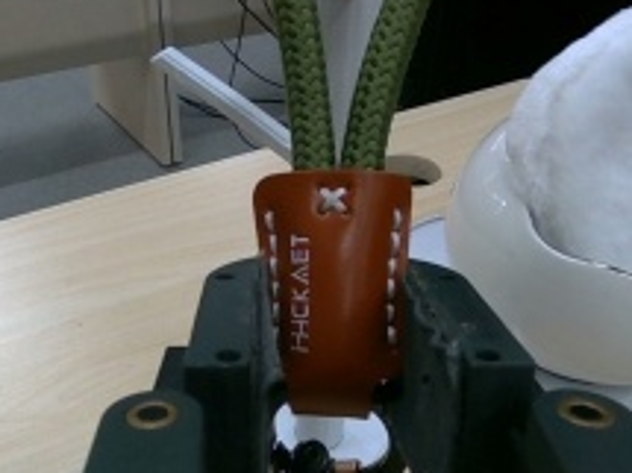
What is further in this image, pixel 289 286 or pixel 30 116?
pixel 30 116

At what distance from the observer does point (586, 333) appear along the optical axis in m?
0.238

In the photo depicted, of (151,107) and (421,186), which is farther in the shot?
(151,107)

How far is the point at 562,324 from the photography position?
24.1cm

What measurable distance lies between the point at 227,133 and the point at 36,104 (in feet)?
2.370

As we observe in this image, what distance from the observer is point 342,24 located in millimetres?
150

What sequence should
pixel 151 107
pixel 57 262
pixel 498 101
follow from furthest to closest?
pixel 151 107, pixel 498 101, pixel 57 262

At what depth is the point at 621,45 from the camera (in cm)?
23.6

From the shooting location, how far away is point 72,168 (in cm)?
180.2

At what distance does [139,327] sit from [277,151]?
0.178 metres

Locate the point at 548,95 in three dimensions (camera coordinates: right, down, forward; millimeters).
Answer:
(82, -50, 234)

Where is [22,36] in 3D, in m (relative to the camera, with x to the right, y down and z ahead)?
(-0.661, -0.448, 1.415)

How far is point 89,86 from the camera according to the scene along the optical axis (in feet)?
7.487

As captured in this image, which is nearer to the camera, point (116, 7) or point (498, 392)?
point (498, 392)

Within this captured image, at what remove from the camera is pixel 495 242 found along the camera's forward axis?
25.1cm

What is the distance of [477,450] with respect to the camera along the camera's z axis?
75 mm

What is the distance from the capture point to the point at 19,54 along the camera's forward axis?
1432 mm

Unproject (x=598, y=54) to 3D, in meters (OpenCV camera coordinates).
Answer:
(0.100, -0.064, 0.235)

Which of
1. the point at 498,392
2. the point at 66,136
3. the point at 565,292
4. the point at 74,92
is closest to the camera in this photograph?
the point at 498,392

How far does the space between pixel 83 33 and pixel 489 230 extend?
1.463m

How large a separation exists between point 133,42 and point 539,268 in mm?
1523

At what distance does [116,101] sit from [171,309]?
1.786 m

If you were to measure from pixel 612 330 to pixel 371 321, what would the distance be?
6.66 inches
